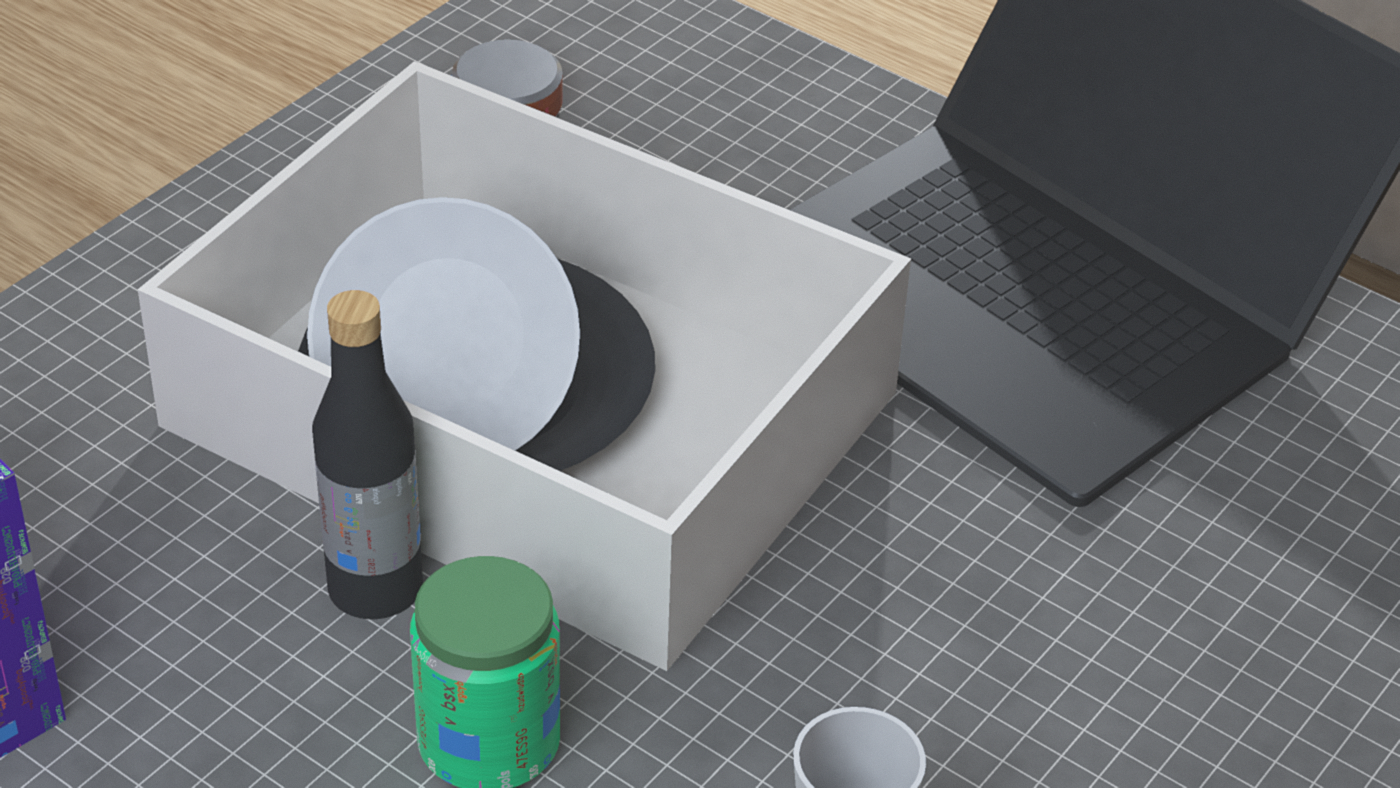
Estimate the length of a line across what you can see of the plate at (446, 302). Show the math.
True size ≈ 17.2 cm
Opposite edges: (336, 252), (575, 361)
Apparent size = √((575 - 336)² + (361 - 252)²) = 263 px
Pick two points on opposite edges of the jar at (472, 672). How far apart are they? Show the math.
True size ≈ 8.2 cm
Opposite edges: (413, 674), (559, 670)
Apparent size = √((559 - 413)² + (674 - 670)²) = 146 px
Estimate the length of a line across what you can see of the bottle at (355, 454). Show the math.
True size ≈ 5.9 cm
Opposite edges: (314, 457), (414, 451)
Apparent size = √((414 - 314)² + (457 - 451)²) = 100 px
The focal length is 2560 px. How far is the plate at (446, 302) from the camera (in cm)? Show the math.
Depth = focal length · true size / apparent size = 2560 · 17.2 / 263 = 167.4 cm
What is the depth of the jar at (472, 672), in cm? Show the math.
Depth = focal length · true size / apparent size = 2560 · 8.2 / 146 = 143.8 cm
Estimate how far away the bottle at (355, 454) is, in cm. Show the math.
Depth = focal length · true size / apparent size = 2560 · 5.9 / 100 = 151.0 cm
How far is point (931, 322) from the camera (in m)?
1.801
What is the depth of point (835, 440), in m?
1.688
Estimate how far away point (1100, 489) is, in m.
1.688
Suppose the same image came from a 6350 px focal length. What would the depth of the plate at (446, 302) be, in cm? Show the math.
Depth = focal length · true size / apparent size = 6350 · 17.2 / 263 = 415.3 cm
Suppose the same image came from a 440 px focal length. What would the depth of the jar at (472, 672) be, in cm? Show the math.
Depth = focal length · true size / apparent size = 440 · 8.2 / 146 = 24.7 cm
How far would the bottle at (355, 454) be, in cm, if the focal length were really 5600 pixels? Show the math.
Depth = focal length · true size / apparent size = 5600 · 5.9 / 100 = 330.4 cm
